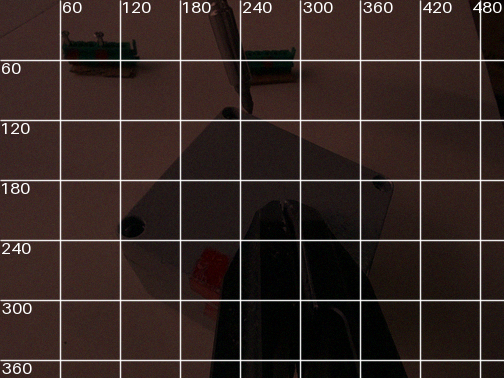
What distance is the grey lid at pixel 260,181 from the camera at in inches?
4.5

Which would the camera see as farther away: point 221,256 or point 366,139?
point 366,139

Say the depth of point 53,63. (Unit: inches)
8.9

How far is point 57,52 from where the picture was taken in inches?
9.2

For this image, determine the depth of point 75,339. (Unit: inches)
4.9

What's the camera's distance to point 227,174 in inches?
4.5

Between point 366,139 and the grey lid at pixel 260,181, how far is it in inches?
5.3

